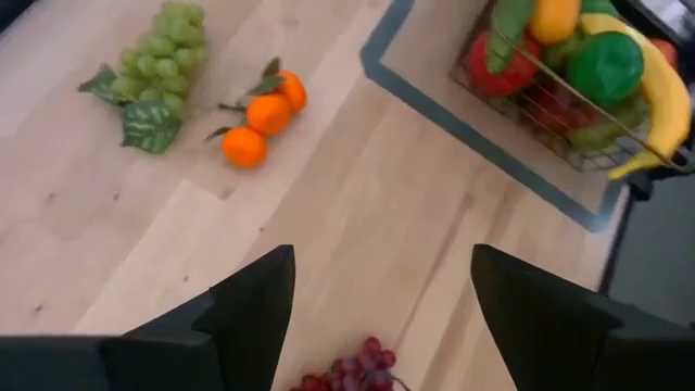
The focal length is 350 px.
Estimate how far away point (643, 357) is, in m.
0.049
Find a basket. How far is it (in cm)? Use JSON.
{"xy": [519, 106], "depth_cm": 46.4}
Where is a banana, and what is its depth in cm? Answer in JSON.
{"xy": [665, 90], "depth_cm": 36.4}
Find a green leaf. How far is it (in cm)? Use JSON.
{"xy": [150, 120], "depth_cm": 31.0}
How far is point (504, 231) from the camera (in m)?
0.444
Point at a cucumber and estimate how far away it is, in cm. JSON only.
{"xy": [510, 22], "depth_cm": 36.0}
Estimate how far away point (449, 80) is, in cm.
45.5
